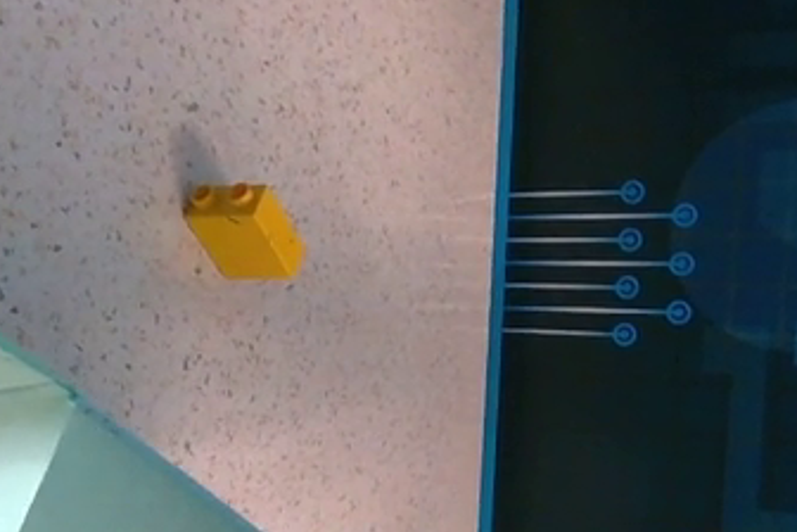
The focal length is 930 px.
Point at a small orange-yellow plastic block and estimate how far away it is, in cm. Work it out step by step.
Location: (240, 222)
Opposite edges: (193, 231), (295, 231)
Span in pixels = 295 - 193 = 102 px
Physical span ≈ 3.9 cm
Depth = focal length · physical span / span in pixels = 930 · 3.9 / 102 = 35.6 cm
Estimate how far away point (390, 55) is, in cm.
50.7
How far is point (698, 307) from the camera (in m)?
0.696
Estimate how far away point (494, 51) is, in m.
0.676
